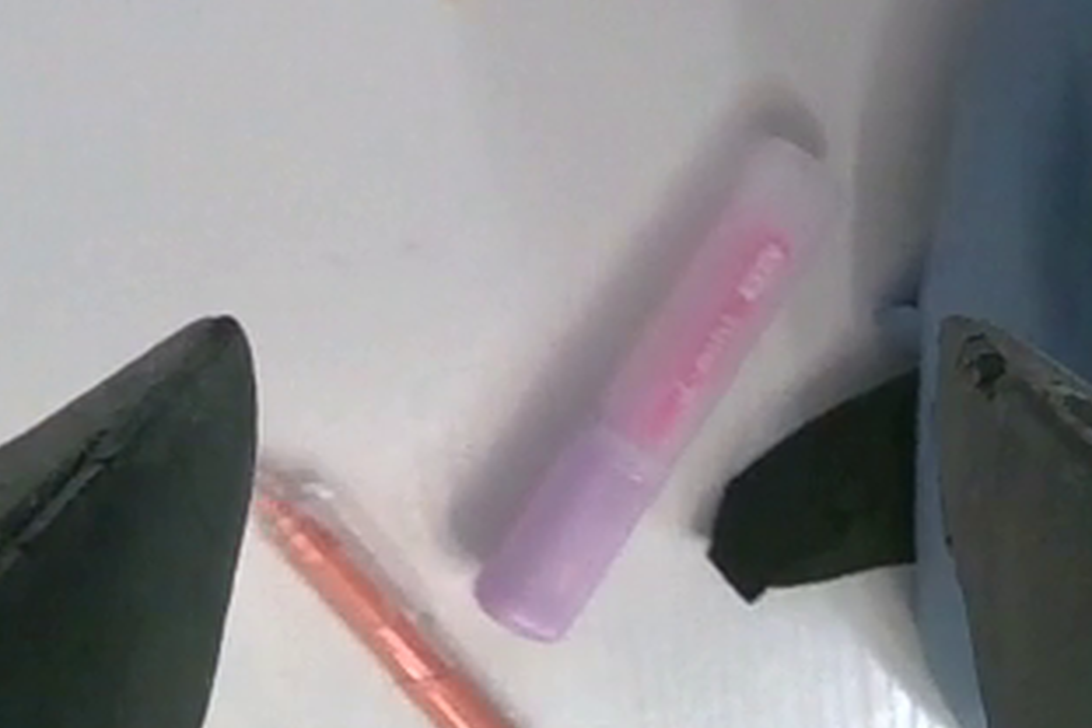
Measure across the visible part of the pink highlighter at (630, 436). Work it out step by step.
Physical span: about 11.8 cm
Edge pixels: (507, 627), (812, 157)
Span in the image = sqrt((812 - 507)^2 + (627 - 157)^2) = 560 px
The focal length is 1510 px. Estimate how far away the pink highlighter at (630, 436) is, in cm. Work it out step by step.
Depth = focal length * physical span / span in the image = 1510 * 11.8 / 560 = 31.8 cm
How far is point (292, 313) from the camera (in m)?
0.292
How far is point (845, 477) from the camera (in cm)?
34.6
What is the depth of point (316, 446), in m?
0.301
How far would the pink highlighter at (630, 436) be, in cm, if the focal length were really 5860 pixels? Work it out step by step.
Depth = focal length * physical span / span in the image = 5860 * 11.8 / 560 = 123.5 cm
